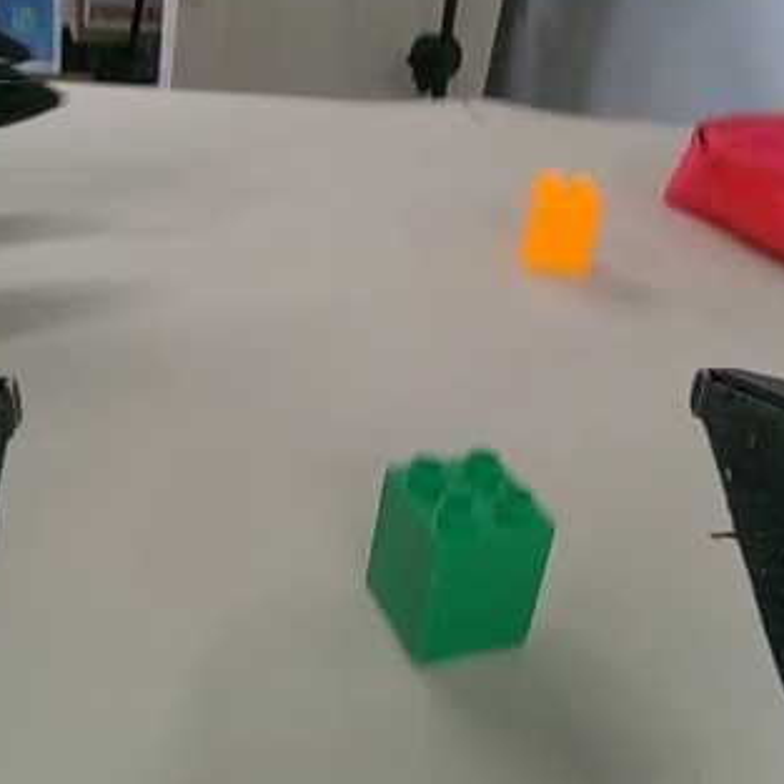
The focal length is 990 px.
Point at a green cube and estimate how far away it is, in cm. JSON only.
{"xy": [462, 542], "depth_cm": 22.7}
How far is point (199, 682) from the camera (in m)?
0.226
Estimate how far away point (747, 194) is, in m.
0.561
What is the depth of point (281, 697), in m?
0.225
